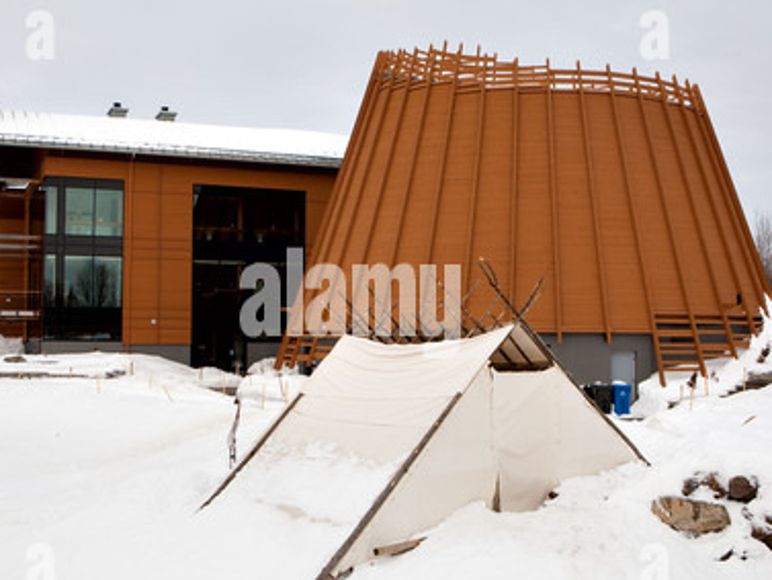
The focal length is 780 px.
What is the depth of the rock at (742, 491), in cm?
743.4
